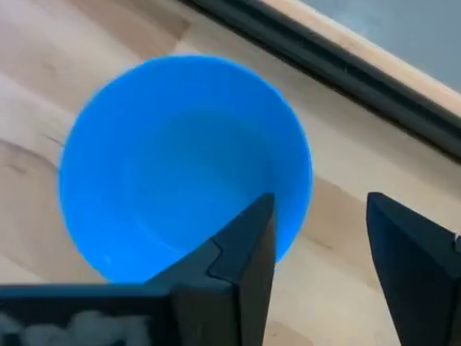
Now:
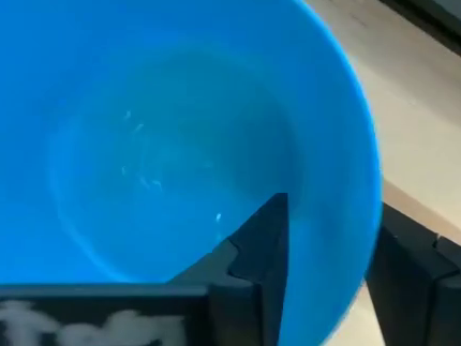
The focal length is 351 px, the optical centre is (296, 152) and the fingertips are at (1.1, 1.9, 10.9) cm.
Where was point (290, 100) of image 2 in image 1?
[264, 133]
